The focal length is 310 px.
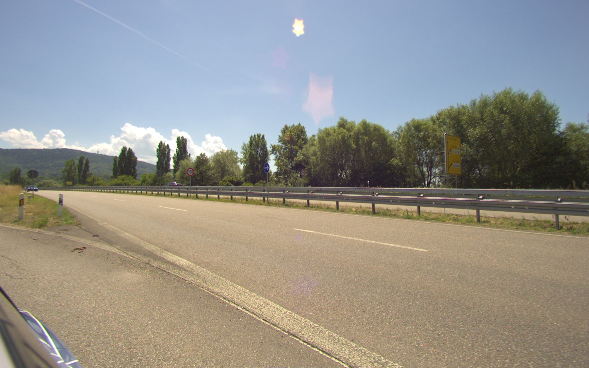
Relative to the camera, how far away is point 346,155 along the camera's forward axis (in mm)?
37151

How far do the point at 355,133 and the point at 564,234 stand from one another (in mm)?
30501

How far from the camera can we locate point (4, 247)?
7.15 m

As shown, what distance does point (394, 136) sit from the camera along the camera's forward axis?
121 ft

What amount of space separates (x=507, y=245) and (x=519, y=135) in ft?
76.1

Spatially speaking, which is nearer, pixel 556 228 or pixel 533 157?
pixel 556 228

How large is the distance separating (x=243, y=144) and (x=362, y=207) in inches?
2027

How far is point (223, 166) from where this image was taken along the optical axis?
237 feet

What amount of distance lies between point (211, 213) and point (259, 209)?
8.13ft

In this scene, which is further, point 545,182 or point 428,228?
point 545,182

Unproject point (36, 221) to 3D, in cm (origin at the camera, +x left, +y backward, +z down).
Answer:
(947, -1143, 140)

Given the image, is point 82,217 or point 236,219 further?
point 82,217

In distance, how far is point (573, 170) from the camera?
925 inches

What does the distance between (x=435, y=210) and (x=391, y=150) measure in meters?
28.7

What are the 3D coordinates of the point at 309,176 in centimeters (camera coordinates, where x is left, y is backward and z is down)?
(-278, -4450, -90)

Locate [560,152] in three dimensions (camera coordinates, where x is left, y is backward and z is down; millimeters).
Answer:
(-21967, -24847, -2372)

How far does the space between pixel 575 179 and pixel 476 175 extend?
835 cm

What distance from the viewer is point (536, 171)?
24678mm

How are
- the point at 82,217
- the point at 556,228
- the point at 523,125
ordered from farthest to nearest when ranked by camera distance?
1. the point at 523,125
2. the point at 82,217
3. the point at 556,228

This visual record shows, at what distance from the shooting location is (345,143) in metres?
37.1

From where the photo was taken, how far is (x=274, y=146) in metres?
55.7

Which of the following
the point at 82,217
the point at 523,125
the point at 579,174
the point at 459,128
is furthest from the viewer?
the point at 459,128

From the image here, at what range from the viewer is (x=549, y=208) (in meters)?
8.35
